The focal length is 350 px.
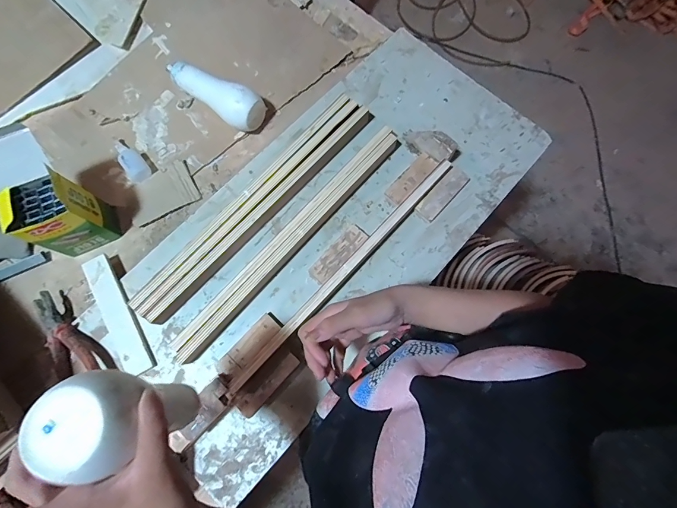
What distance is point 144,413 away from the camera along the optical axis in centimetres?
23.2

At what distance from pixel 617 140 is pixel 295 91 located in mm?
1660

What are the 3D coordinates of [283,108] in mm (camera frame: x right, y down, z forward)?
(-100, -265, 644)

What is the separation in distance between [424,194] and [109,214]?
510 millimetres

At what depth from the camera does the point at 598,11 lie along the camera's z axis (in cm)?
177.3

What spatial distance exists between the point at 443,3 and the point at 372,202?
5.677ft

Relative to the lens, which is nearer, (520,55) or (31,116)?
(31,116)

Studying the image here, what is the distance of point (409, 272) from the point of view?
0.549 metres

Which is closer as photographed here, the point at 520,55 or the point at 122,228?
the point at 122,228

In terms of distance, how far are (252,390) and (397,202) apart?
35.3 cm

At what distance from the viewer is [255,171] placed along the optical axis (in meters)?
0.585

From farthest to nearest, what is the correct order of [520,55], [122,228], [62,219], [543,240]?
1. [520,55]
2. [543,240]
3. [122,228]
4. [62,219]

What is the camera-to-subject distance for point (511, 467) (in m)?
0.194

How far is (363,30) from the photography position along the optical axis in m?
0.686

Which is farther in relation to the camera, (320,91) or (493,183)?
(320,91)

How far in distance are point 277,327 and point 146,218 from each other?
289 mm

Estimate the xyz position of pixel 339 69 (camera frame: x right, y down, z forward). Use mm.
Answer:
(2, -347, 667)

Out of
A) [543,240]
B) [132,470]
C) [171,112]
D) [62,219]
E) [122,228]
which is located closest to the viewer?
[132,470]

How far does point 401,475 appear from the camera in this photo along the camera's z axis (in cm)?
23.0

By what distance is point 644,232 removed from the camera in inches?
58.59

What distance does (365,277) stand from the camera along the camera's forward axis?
0.540 m

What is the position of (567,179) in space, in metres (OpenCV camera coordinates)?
(0.991, -0.322, 1.533)

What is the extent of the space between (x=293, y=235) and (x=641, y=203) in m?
1.850
